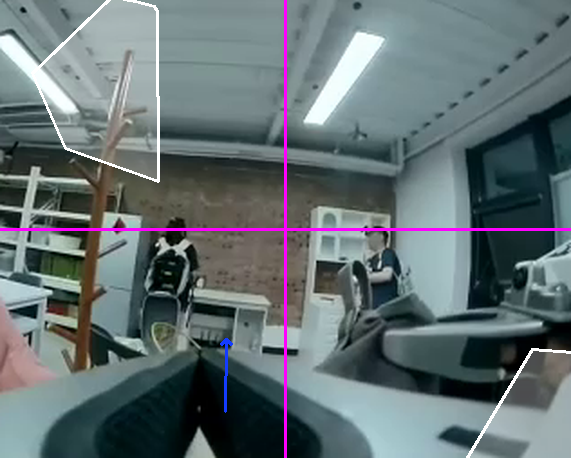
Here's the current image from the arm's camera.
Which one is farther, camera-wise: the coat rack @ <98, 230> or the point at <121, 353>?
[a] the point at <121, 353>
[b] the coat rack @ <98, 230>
a
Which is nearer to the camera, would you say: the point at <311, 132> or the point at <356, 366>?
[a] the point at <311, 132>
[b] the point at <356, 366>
b
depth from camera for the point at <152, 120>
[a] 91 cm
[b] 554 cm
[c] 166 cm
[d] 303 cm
d
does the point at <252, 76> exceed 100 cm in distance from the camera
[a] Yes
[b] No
a
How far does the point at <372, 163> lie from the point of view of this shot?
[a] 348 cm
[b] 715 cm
a
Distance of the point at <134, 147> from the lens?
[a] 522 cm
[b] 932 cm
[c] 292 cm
c
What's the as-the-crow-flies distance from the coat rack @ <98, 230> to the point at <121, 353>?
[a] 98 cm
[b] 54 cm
a
